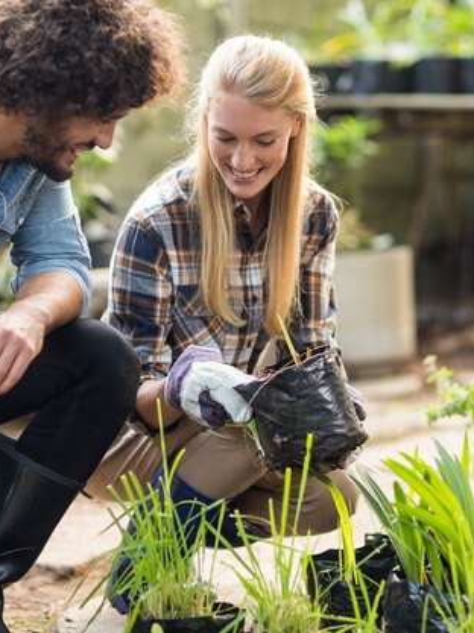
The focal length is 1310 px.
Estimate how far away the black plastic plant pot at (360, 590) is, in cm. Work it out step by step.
Endpoints: (306, 572), (400, 572)
Real size: about 14.6 cm
Size in pixels = 400 - 306 = 94 px
Distance from the camera = focal length * real size / size in pixels = 1310 * 14.6 / 94 = 203.5 cm
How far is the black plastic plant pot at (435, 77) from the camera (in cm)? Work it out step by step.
Endpoints: (411, 74), (458, 74)
Real size: about 20.6 cm
Size in pixels = 458 - 411 = 47 px
Distance from the camera = focal length * real size / size in pixels = 1310 * 20.6 / 47 = 574.2 cm
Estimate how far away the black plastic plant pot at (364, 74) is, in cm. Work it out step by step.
Endpoints: (339, 78), (389, 78)
Real size: about 21.3 cm
Size in pixels = 389 - 339 = 50 px
Distance from the camera = focal length * real size / size in pixels = 1310 * 21.3 / 50 = 558.1 cm
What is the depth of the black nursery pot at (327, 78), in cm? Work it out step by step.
Endpoints: (311, 78), (350, 78)
Real size: about 16.9 cm
Size in pixels = 350 - 311 = 39 px
Distance from the camera = focal length * real size / size in pixels = 1310 * 16.9 / 39 = 567.7 cm
